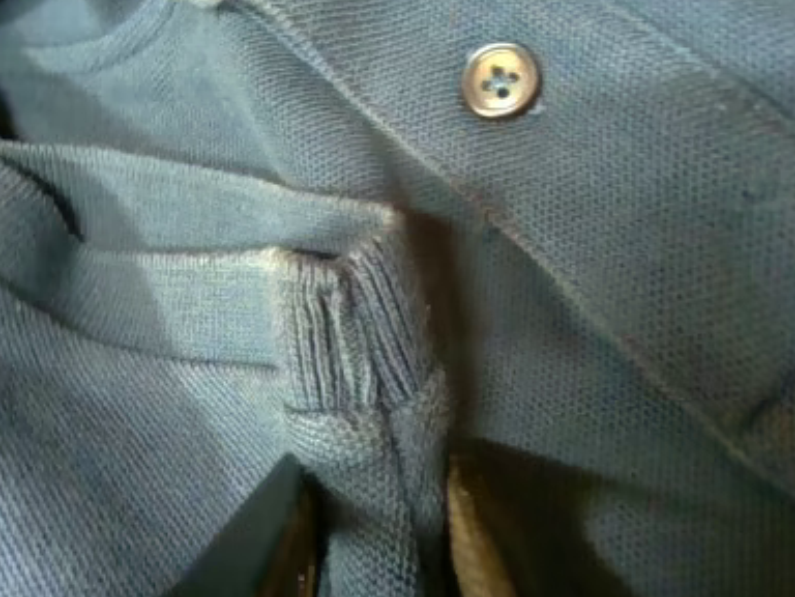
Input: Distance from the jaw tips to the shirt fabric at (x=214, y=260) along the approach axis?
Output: 0.031 m
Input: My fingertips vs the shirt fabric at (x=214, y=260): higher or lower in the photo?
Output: lower
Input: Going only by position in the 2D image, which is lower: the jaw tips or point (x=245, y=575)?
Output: point (x=245, y=575)
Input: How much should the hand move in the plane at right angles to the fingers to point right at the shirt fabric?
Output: 0.028 m to the left, 0.020 m up
